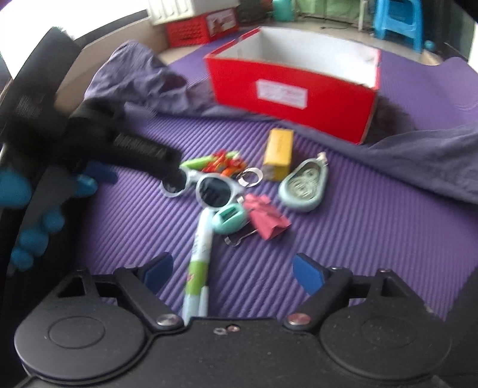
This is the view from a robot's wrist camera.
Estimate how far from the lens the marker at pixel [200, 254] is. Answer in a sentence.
The camera is 22 centimeters from the marker at pixel [200, 254].
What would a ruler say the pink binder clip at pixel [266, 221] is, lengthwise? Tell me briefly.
Around 6 centimeters long.
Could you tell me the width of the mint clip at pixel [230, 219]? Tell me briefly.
4 centimeters wide.
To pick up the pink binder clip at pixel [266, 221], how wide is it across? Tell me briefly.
Roughly 3 centimeters.
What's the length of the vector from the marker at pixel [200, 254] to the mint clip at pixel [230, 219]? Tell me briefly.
Estimated: 5 centimeters.
